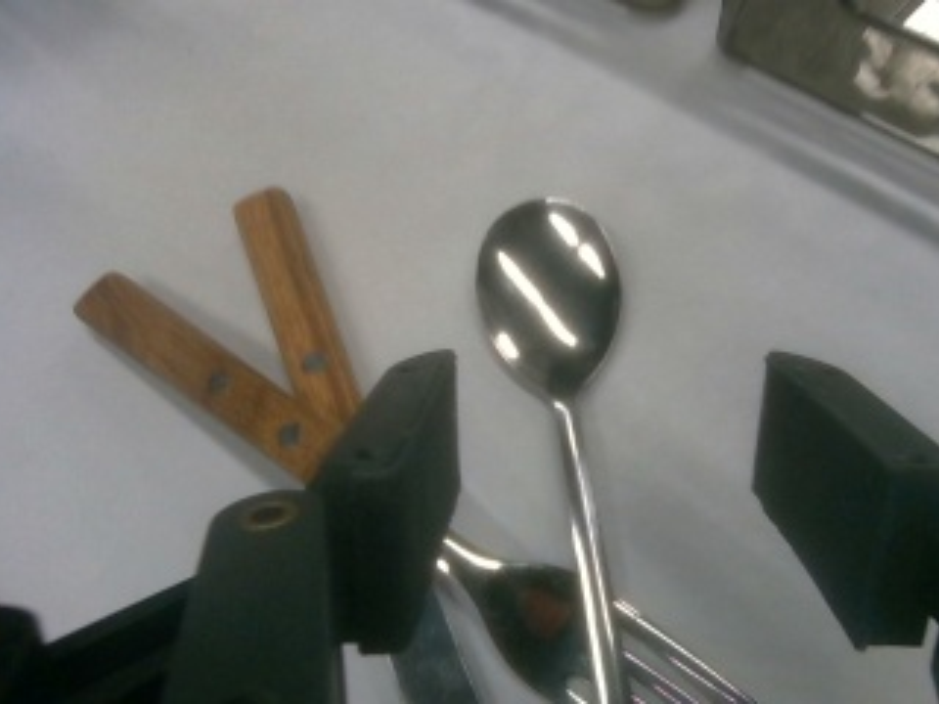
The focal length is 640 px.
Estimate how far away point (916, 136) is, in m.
0.172
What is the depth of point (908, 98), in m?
0.166
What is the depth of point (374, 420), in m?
0.081
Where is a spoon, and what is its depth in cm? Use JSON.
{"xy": [550, 283], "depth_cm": 16.0}
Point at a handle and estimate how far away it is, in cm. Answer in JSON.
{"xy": [118, 309], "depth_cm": 16.8}
